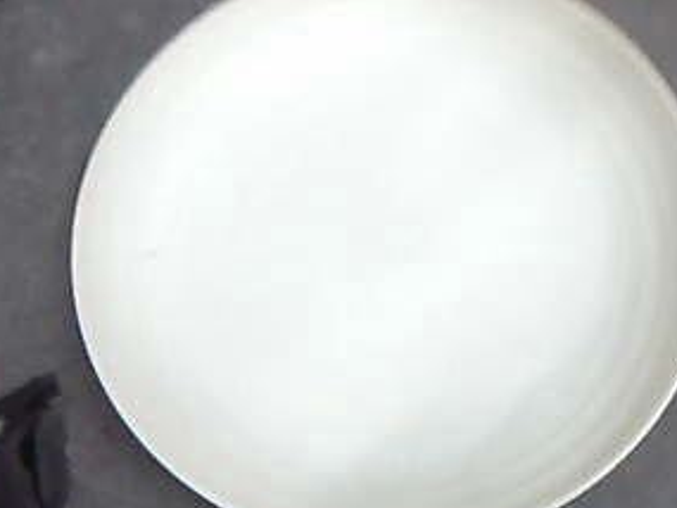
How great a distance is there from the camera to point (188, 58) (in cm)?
38.0

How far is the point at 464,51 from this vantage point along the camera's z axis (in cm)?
38.8

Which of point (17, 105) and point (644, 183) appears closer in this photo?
point (644, 183)

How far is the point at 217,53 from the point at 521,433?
16.7cm

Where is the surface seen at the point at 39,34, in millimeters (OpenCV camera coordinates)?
(-111, -83, 417)

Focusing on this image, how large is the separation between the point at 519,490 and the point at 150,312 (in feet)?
0.426

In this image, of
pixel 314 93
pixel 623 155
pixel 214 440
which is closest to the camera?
pixel 214 440

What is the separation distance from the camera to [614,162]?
36.6cm

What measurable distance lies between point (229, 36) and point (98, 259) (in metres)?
0.089

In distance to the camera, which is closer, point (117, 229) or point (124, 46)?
point (117, 229)

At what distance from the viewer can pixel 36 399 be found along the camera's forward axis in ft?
0.406

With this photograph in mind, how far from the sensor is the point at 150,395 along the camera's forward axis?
0.346 meters

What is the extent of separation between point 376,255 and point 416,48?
8.1 centimetres

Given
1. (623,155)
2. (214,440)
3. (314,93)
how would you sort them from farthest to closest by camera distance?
(314,93)
(623,155)
(214,440)

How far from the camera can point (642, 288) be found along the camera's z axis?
0.349m

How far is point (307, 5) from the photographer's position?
0.390 metres

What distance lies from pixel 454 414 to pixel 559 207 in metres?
0.080

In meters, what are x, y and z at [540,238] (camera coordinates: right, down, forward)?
(0.068, -0.005, 0.364)

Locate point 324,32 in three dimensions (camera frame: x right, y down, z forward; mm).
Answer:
(-6, -81, 392)

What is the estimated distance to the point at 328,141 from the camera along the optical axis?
15.11 inches

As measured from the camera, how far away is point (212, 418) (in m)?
0.348

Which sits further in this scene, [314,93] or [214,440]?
[314,93]

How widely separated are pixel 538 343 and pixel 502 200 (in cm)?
5.2
